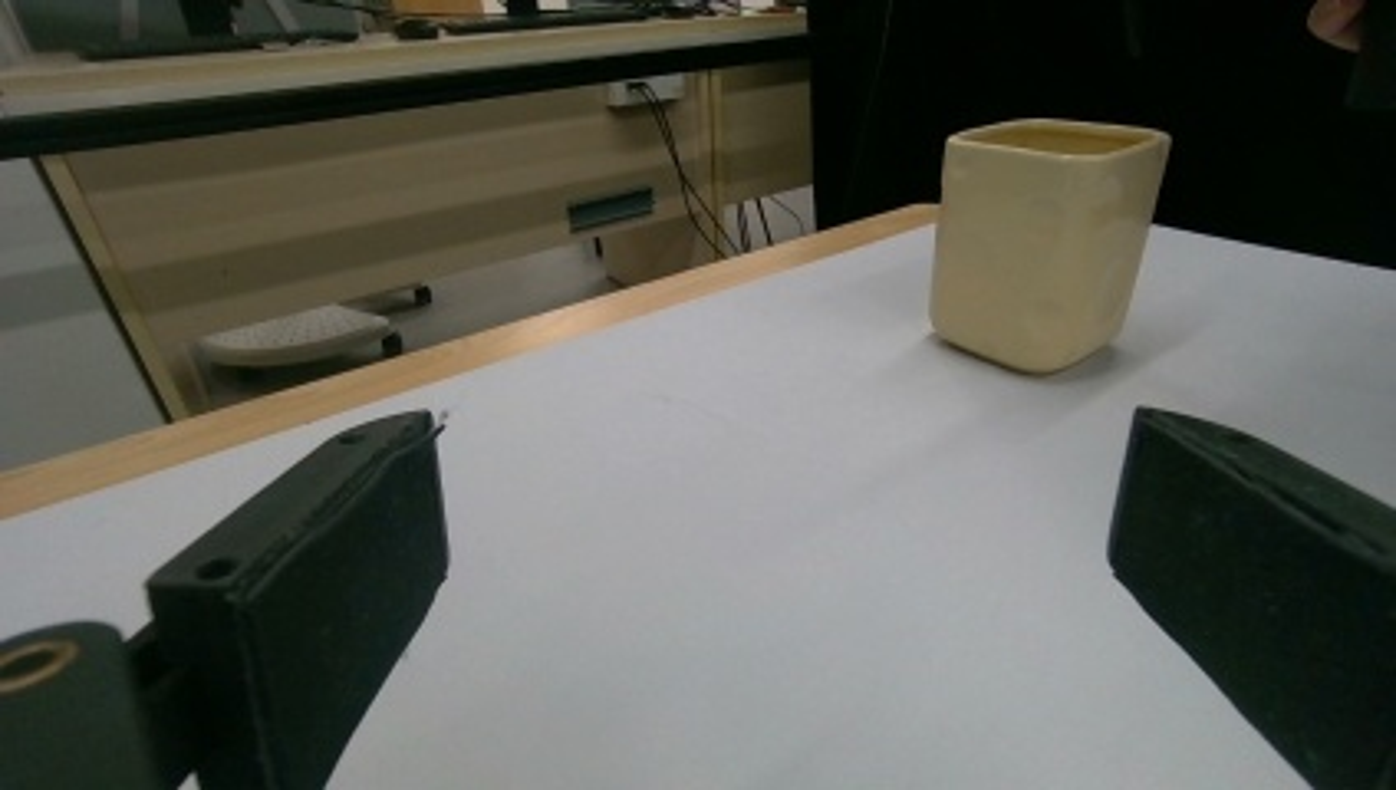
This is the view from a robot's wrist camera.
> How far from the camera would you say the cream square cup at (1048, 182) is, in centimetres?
31.2 cm
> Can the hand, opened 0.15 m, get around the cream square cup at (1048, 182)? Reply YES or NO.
YES
